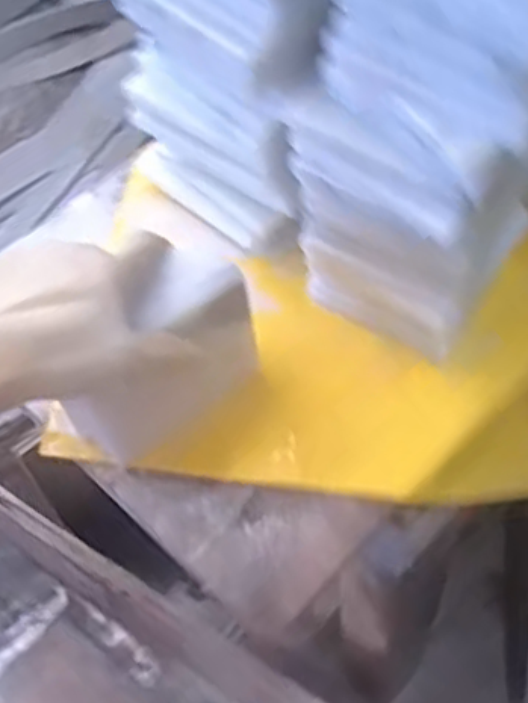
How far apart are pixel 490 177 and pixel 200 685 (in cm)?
97.1

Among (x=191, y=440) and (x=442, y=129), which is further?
(x=191, y=440)

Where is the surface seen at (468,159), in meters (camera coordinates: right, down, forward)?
(0.091, -0.085, 0.390)

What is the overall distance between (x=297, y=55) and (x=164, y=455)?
24.3 centimetres

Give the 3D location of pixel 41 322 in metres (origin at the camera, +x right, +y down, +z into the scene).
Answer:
(-0.098, -0.013, 0.413)

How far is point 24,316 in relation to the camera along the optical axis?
418 mm

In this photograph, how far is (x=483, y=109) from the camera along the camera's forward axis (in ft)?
1.222

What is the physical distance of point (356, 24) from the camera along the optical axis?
39.3 centimetres

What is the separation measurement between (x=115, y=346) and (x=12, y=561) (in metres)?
0.970

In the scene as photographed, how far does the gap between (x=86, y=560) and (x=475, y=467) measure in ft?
1.593

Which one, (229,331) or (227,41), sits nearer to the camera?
(227,41)

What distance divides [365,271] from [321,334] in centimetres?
8.2

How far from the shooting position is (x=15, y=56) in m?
1.466

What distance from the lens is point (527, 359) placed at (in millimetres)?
547

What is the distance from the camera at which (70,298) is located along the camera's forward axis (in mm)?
430

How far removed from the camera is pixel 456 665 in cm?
131.6

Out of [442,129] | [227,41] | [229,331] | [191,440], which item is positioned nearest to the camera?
[442,129]

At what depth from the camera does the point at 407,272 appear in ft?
1.568

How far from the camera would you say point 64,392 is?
0.432 m

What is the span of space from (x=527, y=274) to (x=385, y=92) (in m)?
0.227

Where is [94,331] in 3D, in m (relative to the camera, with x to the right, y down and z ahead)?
(-0.077, -0.009, 0.423)

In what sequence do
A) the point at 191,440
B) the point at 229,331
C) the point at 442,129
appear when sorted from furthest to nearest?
the point at 191,440 → the point at 229,331 → the point at 442,129

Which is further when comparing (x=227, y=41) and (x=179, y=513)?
(x=179, y=513)
